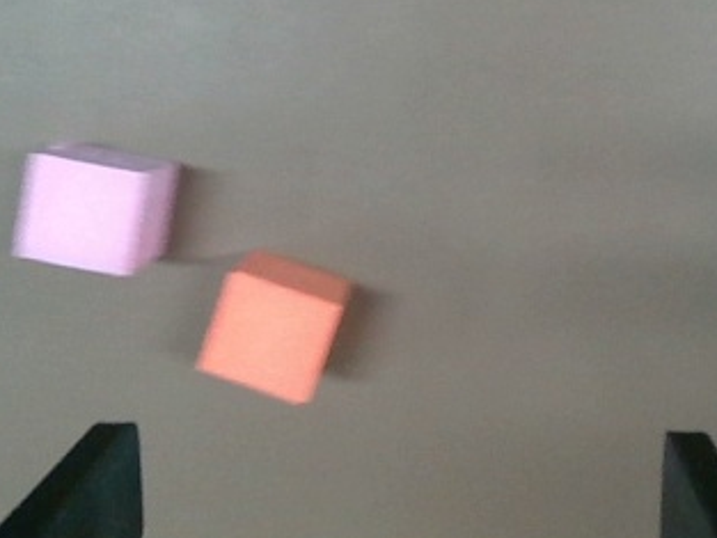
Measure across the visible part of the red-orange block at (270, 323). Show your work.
Real size ≈ 6.6 cm
Edges: (219, 306), (331, 344)
Size in the image = sqrt((331 - 219)^2 + (344 - 306)^2) = 118 px
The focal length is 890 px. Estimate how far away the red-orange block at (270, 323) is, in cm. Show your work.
Distance = focal length * real size / size in the image = 890 * 6.6 / 118 = 49.8 cm
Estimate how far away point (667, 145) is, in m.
0.55
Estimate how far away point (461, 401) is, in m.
0.56
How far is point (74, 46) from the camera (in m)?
0.54
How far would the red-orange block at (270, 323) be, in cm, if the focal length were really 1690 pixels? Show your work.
Distance = focal length * real size / size in the image = 1690 * 6.6 / 118 = 94.5 cm
